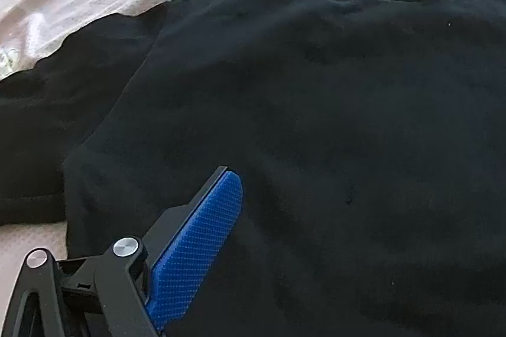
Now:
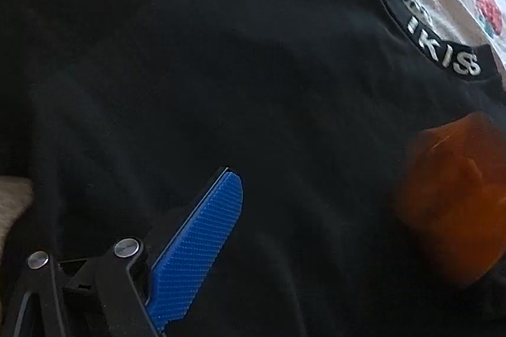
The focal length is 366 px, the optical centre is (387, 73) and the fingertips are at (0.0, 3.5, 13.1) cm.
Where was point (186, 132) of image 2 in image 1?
[166, 149]
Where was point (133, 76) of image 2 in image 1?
[126, 129]
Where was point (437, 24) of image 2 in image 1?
out of view
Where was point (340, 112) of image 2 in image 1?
[291, 87]
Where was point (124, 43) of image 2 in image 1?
[117, 112]
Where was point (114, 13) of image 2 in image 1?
[109, 99]
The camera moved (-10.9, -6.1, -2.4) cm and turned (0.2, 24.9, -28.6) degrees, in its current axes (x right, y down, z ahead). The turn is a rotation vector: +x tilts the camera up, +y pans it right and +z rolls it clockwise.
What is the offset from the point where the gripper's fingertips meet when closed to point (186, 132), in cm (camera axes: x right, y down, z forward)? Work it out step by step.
In image 1: (166, 149)
Lens distortion: too large to triangulate
Estimated depth ≈ 12.6 cm
Right of the camera ≈ -7.8 cm
Down from the camera ≈ 2.3 cm
Offset = (right, down, depth) - fingertips = (-7.8, 2.3, 12.6) - (0.0, 3.5, 13.1) = (-7.8, -1.2, -0.5) cm
Is that point where the fingertips would close? no
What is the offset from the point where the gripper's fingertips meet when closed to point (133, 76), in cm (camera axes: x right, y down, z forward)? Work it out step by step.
In image 1: (126, 129)
Lens distortion: too large to triangulate
Estimated depth ≈ 11.5 cm
Right of the camera ≈ -9.7 cm
Down from the camera ≈ 0.1 cm
Offset = (right, down, depth) - fingertips = (-9.7, 0.1, 11.5) - (0.0, 3.5, 13.1) = (-9.7, -3.4, -1.6) cm
Is that point where the fingertips would close? no
